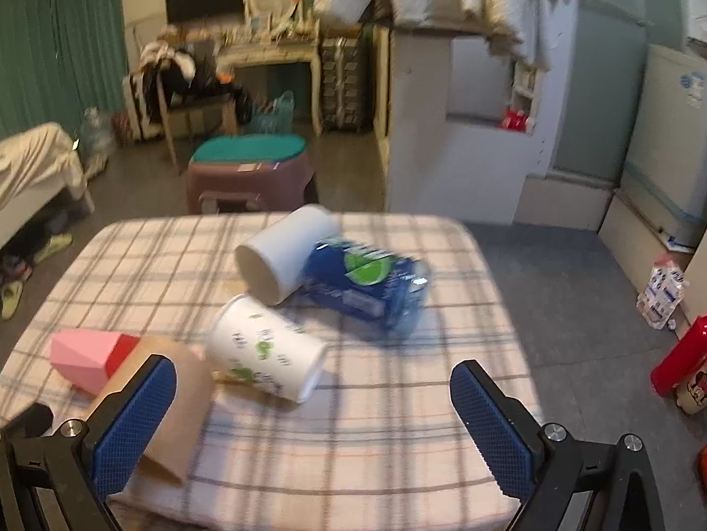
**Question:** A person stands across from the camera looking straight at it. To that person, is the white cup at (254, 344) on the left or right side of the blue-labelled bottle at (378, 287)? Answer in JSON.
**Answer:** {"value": "right"}

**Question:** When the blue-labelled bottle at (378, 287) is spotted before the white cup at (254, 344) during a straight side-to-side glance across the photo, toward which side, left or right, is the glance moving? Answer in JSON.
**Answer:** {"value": "left"}

